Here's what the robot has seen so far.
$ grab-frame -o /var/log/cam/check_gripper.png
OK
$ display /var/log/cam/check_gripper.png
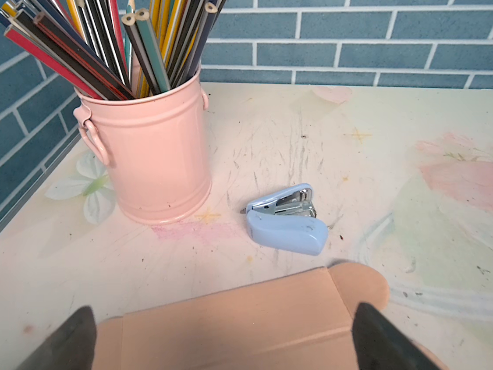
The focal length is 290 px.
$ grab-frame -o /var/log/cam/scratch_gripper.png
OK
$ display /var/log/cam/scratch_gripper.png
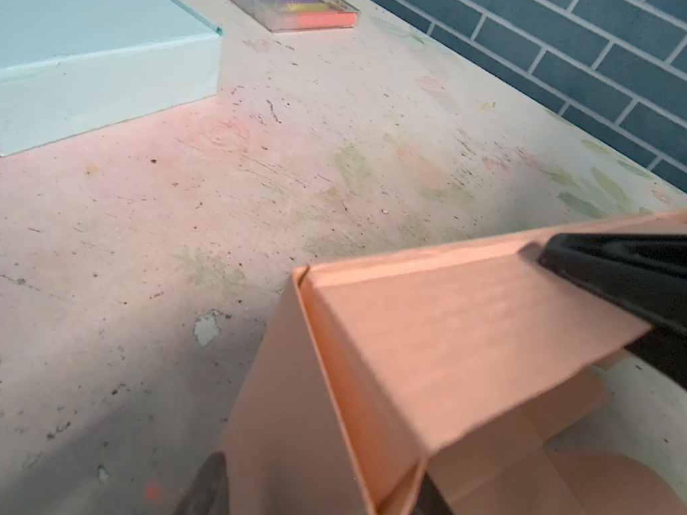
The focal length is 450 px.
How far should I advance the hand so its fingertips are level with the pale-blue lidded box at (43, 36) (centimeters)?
18 centimeters
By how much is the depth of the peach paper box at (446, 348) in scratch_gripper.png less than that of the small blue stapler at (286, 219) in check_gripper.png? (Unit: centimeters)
14 centimeters
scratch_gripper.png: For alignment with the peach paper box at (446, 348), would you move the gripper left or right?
right
